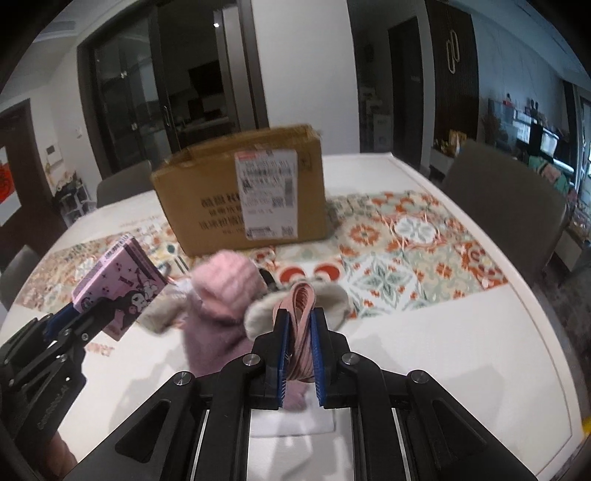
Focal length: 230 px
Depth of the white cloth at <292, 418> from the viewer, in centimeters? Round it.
15 centimeters or so.
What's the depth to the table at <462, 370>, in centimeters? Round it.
The depth is 16 centimeters.
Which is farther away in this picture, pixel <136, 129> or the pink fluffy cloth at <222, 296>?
That would be pixel <136, 129>.
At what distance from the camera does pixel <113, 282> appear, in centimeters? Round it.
I'd say 12 centimeters.
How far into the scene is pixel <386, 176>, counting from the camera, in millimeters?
Looks like 507 millimeters.
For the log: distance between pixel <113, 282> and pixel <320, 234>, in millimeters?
Roughly 265 millimeters in a straight line.
